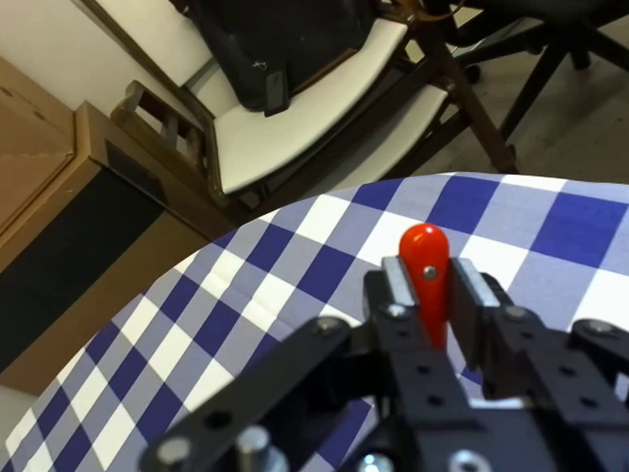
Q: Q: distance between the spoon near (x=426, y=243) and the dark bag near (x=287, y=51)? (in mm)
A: 788mm
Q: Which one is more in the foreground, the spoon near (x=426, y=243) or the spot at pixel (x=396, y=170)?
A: The spoon near (x=426, y=243)
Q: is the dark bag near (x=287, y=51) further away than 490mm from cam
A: Yes
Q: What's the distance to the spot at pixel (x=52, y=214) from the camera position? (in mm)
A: 900mm
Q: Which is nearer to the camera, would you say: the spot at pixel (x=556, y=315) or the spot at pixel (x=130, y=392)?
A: The spot at pixel (x=556, y=315)
